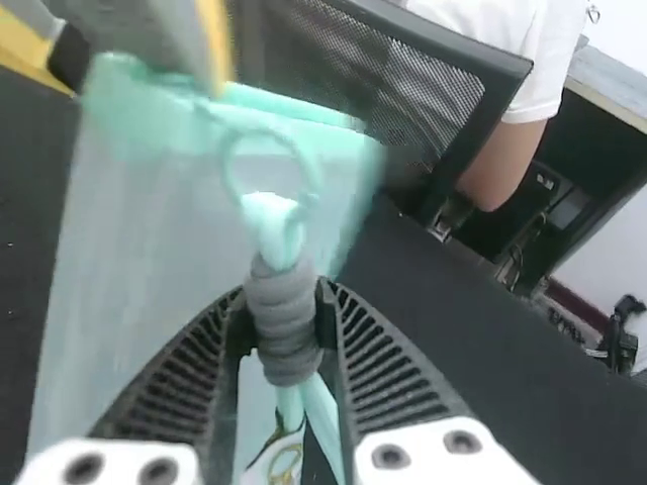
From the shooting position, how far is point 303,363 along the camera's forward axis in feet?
0.416

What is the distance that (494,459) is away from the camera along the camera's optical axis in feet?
0.247

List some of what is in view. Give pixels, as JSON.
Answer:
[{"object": "wall", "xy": [607, 243]}]

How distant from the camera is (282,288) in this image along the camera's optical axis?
0.118 meters

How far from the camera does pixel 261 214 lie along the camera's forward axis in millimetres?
118

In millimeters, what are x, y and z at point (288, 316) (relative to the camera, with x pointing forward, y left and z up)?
(121, 12, -20)

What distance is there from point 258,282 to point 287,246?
0.50 inches

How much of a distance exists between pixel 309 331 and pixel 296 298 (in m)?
0.012

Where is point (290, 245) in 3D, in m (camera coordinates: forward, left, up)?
(0.118, 0.011, -0.001)

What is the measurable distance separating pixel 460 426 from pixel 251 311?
0.213 ft

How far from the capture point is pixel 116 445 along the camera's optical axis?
7.6cm

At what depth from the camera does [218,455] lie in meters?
0.090

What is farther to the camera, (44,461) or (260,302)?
(260,302)

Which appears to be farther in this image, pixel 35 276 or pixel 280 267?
pixel 35 276

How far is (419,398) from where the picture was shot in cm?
9.0

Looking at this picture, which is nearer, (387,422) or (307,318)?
(387,422)

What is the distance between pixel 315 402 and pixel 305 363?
1.4cm

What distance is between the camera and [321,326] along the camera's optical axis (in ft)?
0.413
